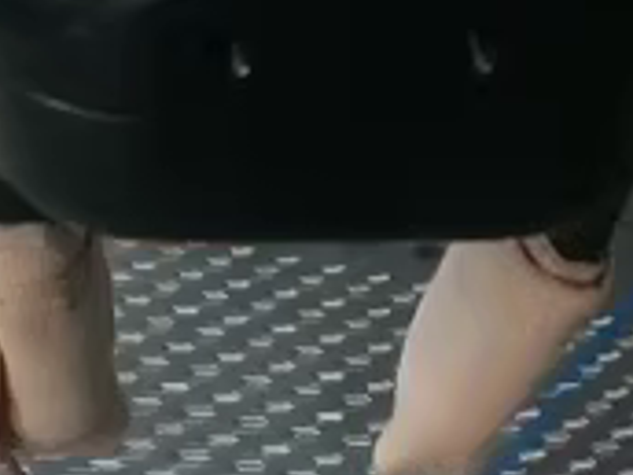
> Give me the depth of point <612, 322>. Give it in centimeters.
approx. 51 cm
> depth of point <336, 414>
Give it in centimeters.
approx. 43 cm
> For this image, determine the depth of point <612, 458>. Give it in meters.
approx. 0.45 m
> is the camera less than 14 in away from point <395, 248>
nope
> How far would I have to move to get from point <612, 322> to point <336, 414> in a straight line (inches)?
approx. 6 in
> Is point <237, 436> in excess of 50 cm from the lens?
nope
